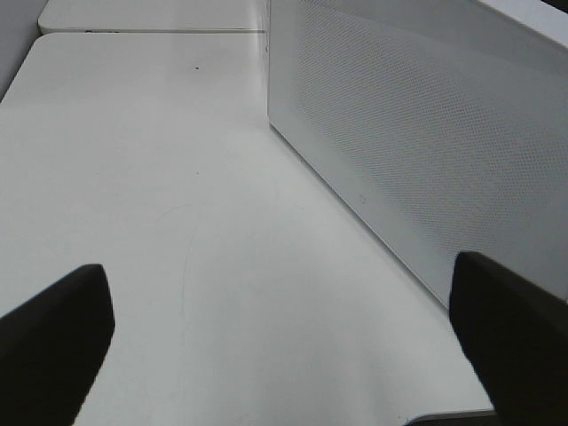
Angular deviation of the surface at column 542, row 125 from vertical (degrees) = 0 deg
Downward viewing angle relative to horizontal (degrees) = 52 deg
